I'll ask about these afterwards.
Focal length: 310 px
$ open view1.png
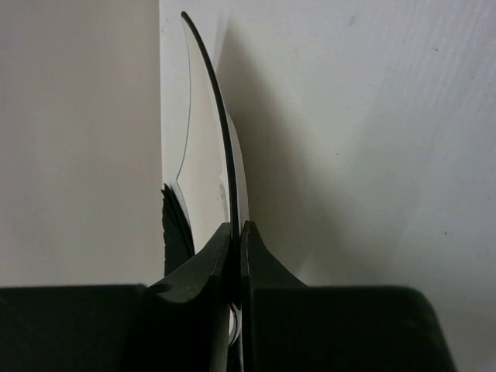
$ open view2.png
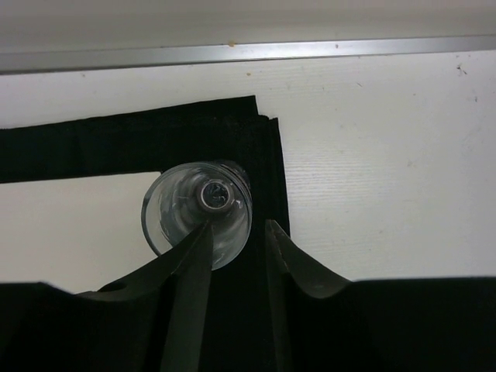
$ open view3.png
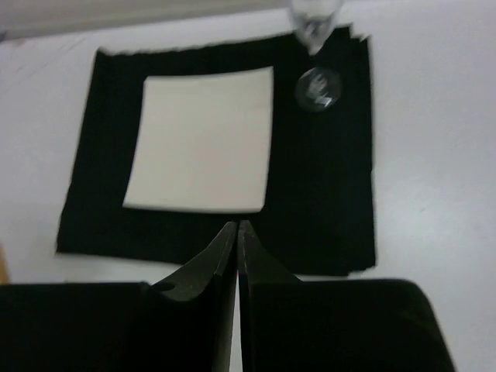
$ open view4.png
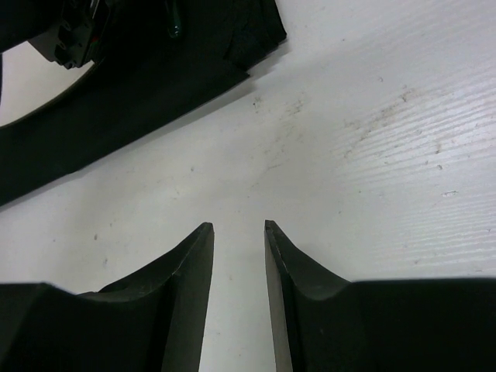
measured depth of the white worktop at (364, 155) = 18 centimetres.
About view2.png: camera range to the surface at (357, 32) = 39 centimetres.
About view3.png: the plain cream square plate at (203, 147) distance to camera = 46 centimetres.
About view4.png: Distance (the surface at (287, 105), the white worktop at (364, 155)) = 6 centimetres.
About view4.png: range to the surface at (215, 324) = 22 centimetres.
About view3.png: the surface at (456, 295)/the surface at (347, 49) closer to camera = The surface at (456, 295).
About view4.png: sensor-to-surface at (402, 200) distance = 17 centimetres.
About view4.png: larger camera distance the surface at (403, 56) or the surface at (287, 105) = The surface at (287, 105).
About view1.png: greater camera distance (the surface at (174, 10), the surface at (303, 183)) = The surface at (174, 10).
